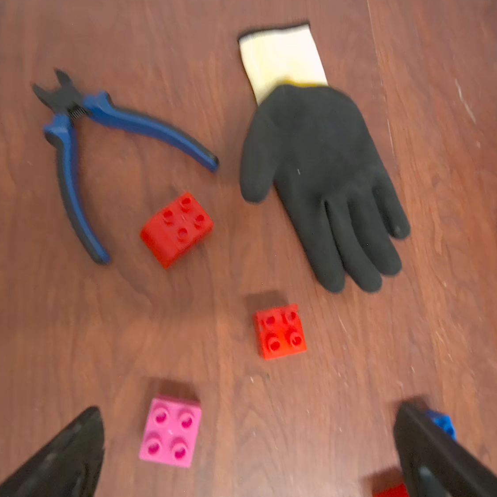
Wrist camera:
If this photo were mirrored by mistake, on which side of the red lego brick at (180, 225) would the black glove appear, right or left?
left

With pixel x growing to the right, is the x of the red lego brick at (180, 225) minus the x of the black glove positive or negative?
negative

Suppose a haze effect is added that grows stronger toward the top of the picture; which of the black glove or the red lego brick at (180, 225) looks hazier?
the black glove

